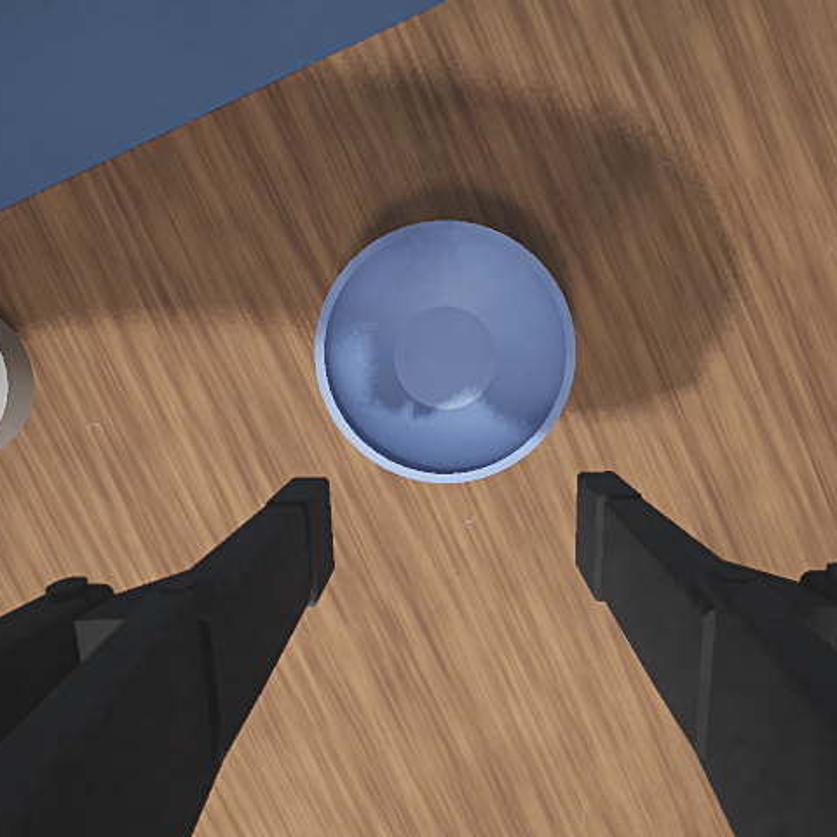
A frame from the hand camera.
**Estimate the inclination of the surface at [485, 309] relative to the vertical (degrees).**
58

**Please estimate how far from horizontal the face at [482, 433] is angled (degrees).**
42

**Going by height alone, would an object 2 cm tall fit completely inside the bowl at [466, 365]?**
Yes

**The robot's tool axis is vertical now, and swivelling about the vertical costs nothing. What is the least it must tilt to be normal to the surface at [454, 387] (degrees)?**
0

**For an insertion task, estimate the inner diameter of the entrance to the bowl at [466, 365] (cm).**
12

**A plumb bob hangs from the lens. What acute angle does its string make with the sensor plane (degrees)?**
85

